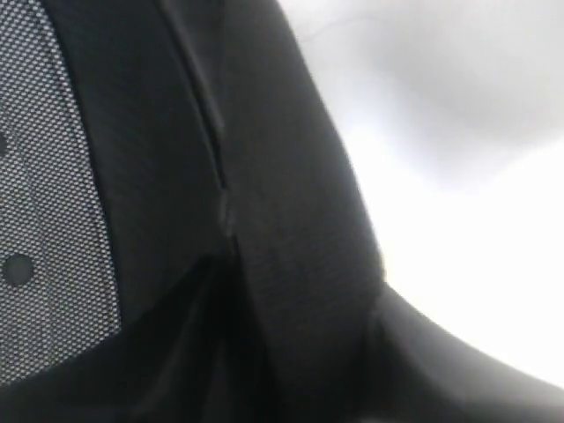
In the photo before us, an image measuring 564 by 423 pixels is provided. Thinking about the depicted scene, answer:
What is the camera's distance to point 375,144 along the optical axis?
7.79 inches

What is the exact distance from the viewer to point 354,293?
0.096 m

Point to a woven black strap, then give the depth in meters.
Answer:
(292, 264), 0.102 meters

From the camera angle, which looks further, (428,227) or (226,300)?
(428,227)

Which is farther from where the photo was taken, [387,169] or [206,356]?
[387,169]

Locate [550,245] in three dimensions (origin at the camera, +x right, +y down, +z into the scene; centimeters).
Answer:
(13.4, 2.7, 21.8)

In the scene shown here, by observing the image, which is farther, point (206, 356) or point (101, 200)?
point (101, 200)

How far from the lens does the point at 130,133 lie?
15.7 centimetres

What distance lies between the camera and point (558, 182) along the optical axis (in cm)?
21.6

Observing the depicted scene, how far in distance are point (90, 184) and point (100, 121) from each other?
24 millimetres

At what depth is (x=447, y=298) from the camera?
21.2 centimetres

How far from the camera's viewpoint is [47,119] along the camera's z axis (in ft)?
0.512

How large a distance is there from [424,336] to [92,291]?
0.419 feet

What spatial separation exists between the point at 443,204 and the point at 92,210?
154 millimetres

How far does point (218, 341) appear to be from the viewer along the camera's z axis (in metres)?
0.112

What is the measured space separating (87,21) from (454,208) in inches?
6.82

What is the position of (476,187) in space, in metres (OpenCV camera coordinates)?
(0.093, -0.002, 0.208)

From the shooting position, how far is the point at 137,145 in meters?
0.158
